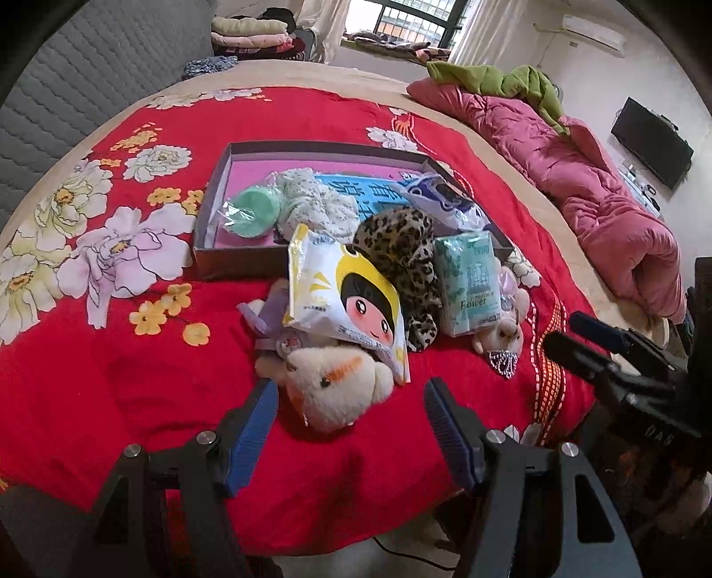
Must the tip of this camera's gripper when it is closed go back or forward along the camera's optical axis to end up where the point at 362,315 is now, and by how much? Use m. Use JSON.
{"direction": "forward", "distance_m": 0.020}

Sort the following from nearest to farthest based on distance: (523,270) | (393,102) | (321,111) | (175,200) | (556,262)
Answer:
(175,200), (523,270), (556,262), (321,111), (393,102)

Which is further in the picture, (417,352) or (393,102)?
(393,102)

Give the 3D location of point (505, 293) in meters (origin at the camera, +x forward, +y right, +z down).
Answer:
(0.229, 0.143, -0.016)

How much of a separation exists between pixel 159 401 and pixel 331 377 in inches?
4.27

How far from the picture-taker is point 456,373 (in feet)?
0.646

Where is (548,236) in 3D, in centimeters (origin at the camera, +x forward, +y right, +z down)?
(38.5, 35.1, -13.4)

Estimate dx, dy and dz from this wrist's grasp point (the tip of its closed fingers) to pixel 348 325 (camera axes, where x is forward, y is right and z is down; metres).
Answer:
(0.013, -0.002, -0.027)

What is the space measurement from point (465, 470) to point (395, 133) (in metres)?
0.586

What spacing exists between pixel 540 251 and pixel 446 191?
243 mm

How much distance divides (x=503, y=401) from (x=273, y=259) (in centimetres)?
21.0

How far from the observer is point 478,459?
0.220 ft

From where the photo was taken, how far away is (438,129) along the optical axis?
22.39 inches

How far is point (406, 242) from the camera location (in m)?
0.173

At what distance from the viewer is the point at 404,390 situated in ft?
0.590

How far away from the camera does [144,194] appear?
221 mm

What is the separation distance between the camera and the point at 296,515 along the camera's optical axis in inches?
4.81

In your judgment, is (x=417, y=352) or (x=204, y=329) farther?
(x=417, y=352)

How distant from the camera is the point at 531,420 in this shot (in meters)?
0.191

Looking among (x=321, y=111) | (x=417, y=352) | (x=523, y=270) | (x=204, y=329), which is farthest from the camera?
(x=321, y=111)

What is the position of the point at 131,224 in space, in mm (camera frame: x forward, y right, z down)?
(203, -230, -90)

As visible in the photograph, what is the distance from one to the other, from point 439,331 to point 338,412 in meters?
0.115

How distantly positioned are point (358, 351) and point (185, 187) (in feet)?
0.867

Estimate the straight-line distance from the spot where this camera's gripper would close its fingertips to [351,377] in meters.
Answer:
0.006

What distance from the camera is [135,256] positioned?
162 millimetres

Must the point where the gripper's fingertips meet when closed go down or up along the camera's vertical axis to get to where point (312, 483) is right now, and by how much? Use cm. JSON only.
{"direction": "down", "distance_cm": 6.4}

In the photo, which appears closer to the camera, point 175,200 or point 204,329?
point 204,329
